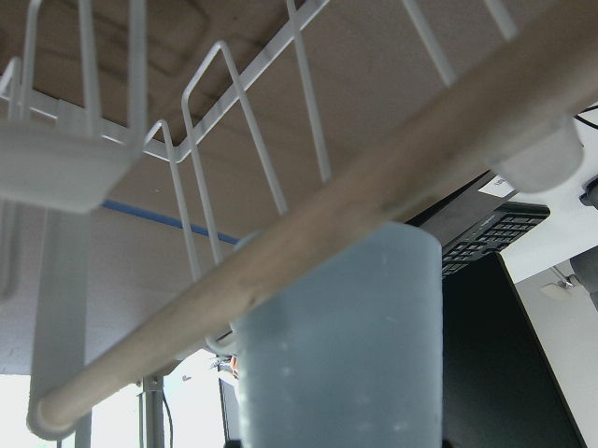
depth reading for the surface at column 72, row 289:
0.189 metres
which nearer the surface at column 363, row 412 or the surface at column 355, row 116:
the surface at column 363, row 412
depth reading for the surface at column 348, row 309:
0.103 metres
